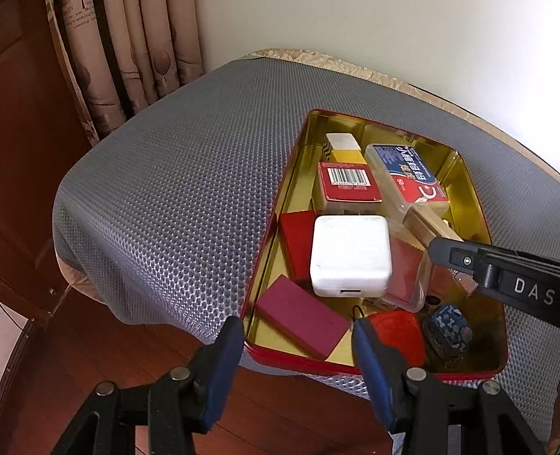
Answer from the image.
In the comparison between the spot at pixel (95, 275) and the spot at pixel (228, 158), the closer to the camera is the spot at pixel (228, 158).
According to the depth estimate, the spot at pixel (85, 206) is 25 centimeters from the camera.
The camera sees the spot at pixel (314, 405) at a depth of 59 centimeters.
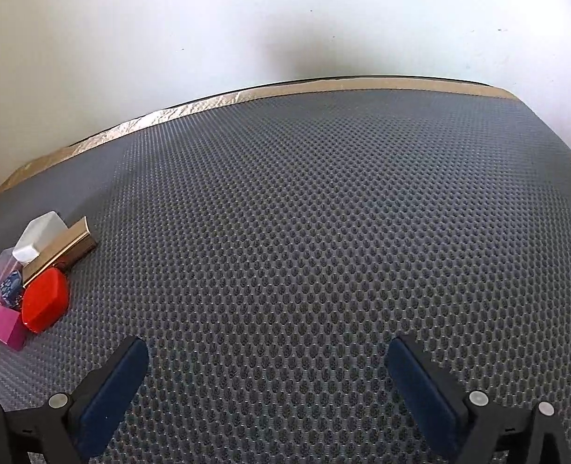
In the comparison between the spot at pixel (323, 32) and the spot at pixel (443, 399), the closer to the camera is the spot at pixel (443, 399).
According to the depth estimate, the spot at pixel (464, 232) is 16 centimeters from the camera.
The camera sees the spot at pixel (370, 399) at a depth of 11 centimeters.
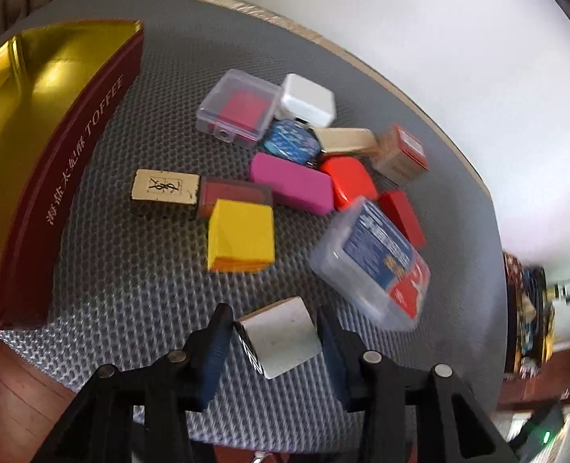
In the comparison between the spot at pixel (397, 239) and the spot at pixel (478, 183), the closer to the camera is the spot at pixel (397, 239).
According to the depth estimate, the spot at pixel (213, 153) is 16 centimeters from the camera.
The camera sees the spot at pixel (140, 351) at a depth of 10 centimeters.
